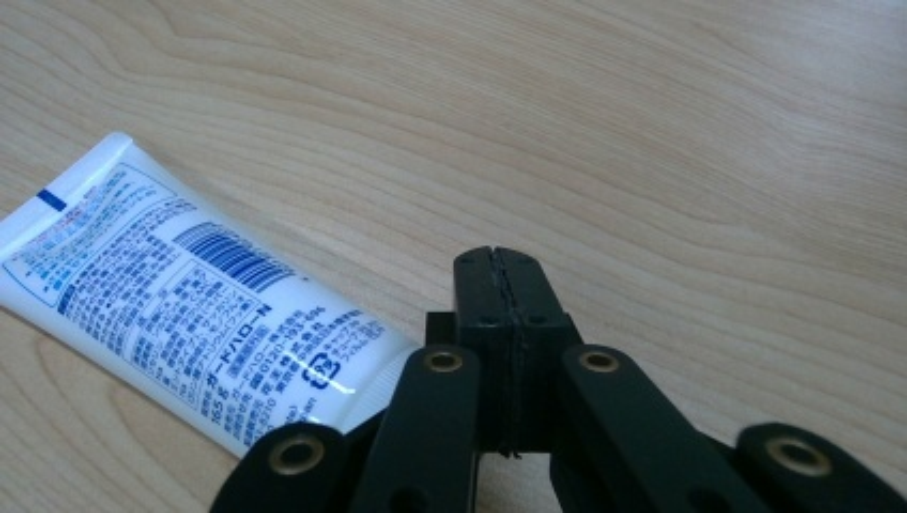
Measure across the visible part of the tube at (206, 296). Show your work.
True size ≈ 4.6 cm
Edge pixels: (139, 388), (249, 238)
Size in the image = sqrt((249 - 139)^2 + (388 - 238)^2) = 186 px
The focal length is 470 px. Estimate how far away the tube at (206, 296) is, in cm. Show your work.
Distance = focal length * true size / size in the image = 470 * 4.6 / 186 = 11.6 cm
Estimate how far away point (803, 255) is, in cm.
14.8
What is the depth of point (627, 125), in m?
0.171
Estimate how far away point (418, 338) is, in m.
0.133
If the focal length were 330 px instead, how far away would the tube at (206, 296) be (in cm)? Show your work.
Distance = focal length * true size / size in the image = 330 * 4.6 / 186 = 8.2 cm
